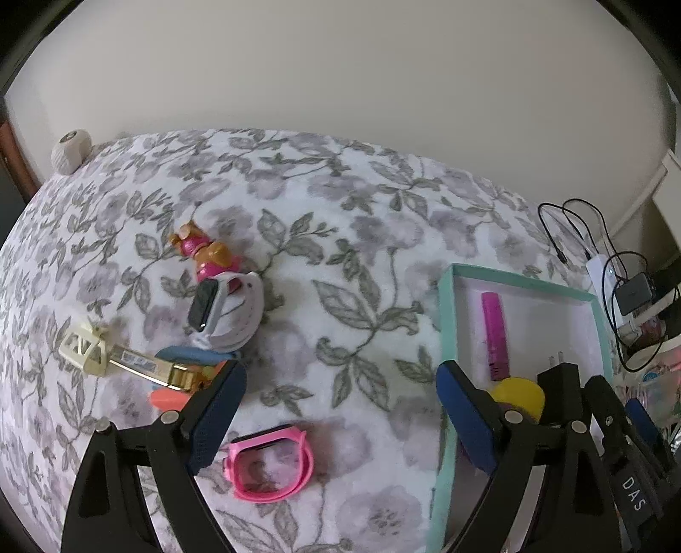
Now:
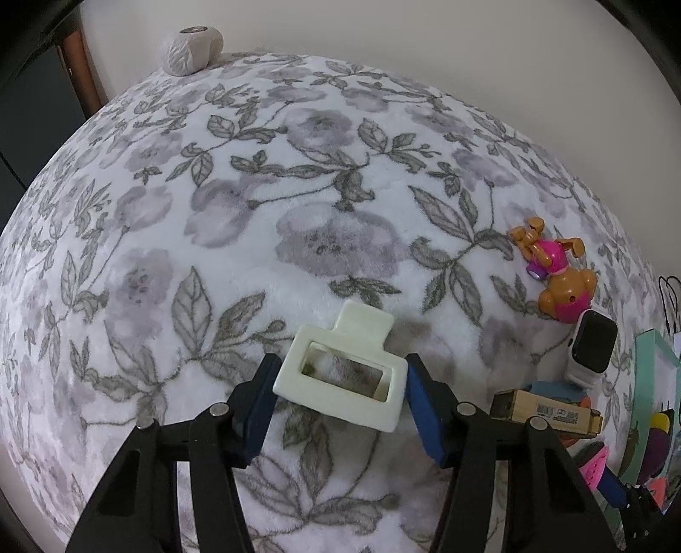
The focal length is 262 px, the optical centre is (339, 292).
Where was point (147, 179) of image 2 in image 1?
[42, 267]
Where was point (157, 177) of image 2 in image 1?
[46, 265]
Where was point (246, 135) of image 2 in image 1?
[80, 228]
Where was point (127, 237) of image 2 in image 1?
[35, 302]
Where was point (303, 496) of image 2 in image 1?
[78, 414]
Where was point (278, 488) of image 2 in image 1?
[71, 411]
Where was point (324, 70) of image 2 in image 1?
[138, 150]
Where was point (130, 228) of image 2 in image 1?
[36, 297]
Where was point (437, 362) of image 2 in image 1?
[120, 338]
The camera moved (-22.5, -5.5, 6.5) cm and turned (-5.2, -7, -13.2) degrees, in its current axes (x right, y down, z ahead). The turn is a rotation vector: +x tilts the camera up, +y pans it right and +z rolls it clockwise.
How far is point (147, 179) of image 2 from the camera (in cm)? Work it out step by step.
In image 1: (42, 267)
Lens distortion: too large to triangulate
Depth ≈ 16.4 cm
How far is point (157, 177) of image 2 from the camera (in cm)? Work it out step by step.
In image 1: (46, 265)
Lens distortion: too large to triangulate
Depth ≈ 16.5 cm
